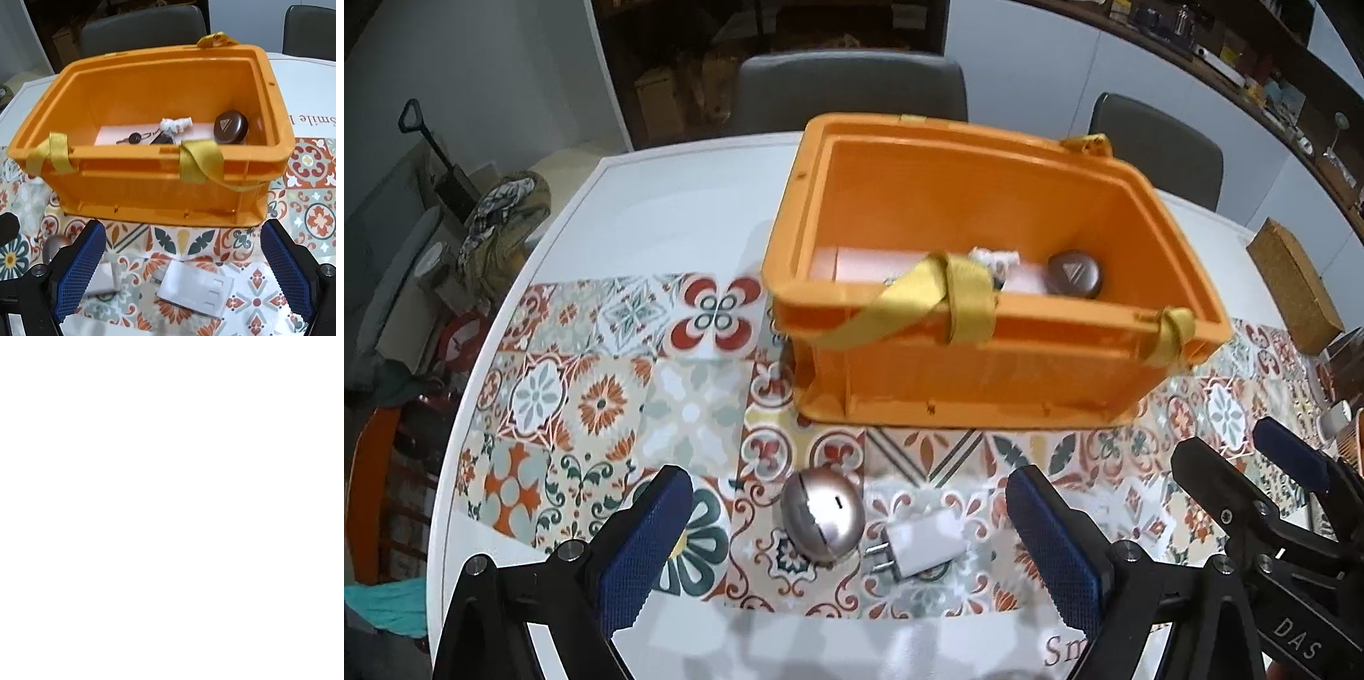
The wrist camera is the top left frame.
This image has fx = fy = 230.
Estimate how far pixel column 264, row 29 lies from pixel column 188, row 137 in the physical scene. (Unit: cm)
~76.5 cm.
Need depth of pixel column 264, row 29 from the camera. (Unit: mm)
~782 mm.
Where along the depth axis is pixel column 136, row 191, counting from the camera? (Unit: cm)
~25.4 cm.
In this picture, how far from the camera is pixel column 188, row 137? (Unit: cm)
~36.8 cm.
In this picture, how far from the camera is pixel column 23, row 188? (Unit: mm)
~386 mm.
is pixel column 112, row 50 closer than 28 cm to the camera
No.
